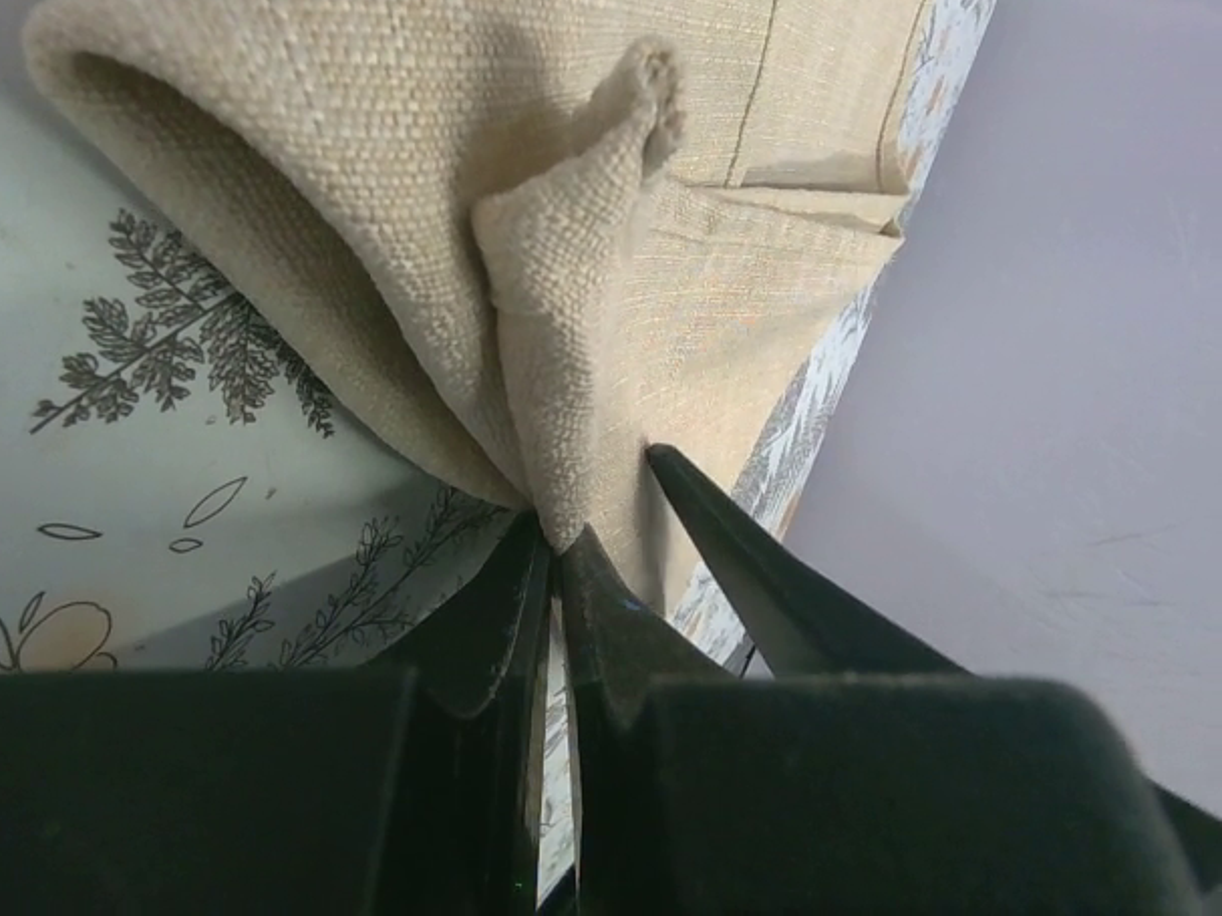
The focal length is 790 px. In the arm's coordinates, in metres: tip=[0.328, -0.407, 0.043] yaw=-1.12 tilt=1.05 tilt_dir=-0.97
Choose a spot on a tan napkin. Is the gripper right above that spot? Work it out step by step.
Tan napkin: pixel (445, 156)
Where the gripper would land: (475, 499)
Offset right in the image ~ -0.014 m
Offset up in the image ~ 0.077 m
Image right, in the arm's axes = (cos(yaw), sin(yaw)) = (cos(-1.12), sin(-1.12)) = (0.436, -0.900)
Image up, in the arm's axes = (-sin(yaw), cos(yaw)) = (0.900, 0.436)
Move = offset right * image right + offset up * image up = -0.014 * (0.436, -0.900) + 0.077 * (0.900, 0.436) = (0.063, 0.046) m
New position = tip + move = (0.328, -0.407) + (0.063, 0.046) = (0.391, -0.361) m
Distance to move = sqrt(0.063**2 + 0.046**2) = 0.078 m
Lined up (within 0.02 m)? 0.078 >= 0.02, so no
